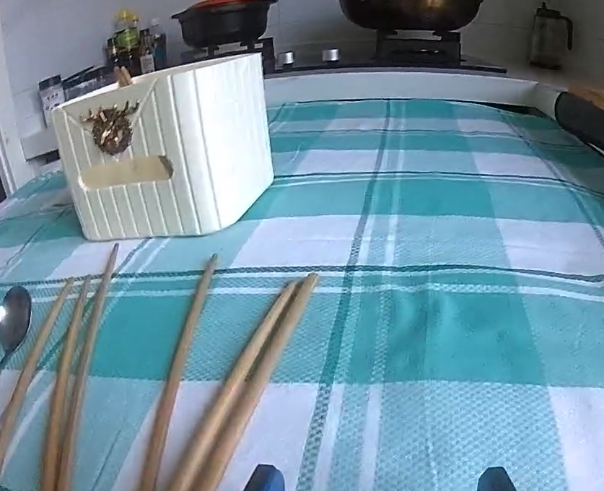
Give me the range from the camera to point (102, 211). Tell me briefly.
Point (102, 211) appears at a camera distance of 13.9 in.
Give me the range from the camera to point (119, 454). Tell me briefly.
Point (119, 454) appears at a camera distance of 6.5 in.
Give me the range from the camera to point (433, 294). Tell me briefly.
Point (433, 294) appears at a camera distance of 9.2 in.
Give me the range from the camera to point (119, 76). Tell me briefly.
Point (119, 76) appears at a camera distance of 15.9 in.
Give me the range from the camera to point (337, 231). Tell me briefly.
Point (337, 231) appears at a camera distance of 12.4 in.
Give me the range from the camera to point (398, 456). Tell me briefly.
Point (398, 456) appears at a camera distance of 5.8 in.
